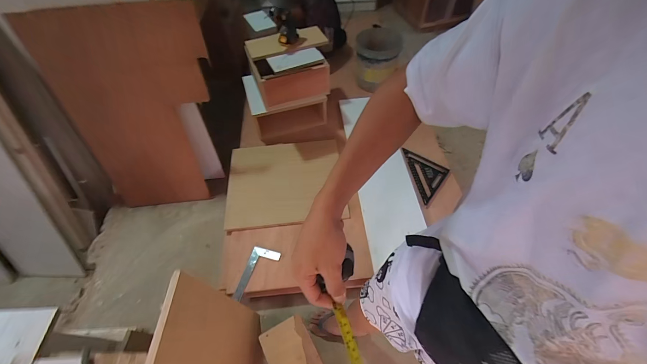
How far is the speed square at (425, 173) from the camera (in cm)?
148.3
